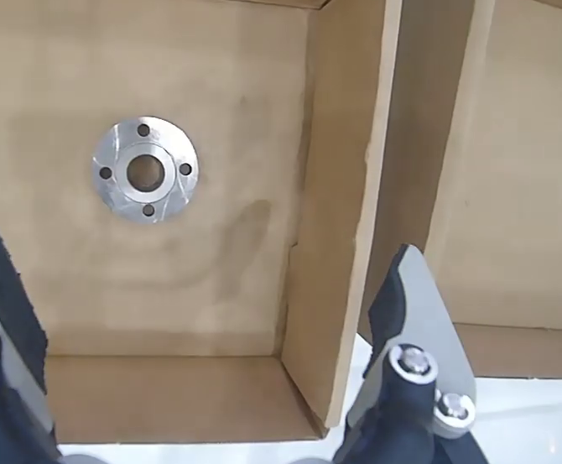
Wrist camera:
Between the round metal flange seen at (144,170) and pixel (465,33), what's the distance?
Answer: 6.1 in
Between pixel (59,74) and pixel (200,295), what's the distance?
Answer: 5.6 in
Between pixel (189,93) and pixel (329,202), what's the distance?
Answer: 3.6 in
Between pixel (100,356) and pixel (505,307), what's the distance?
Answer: 10.5 in
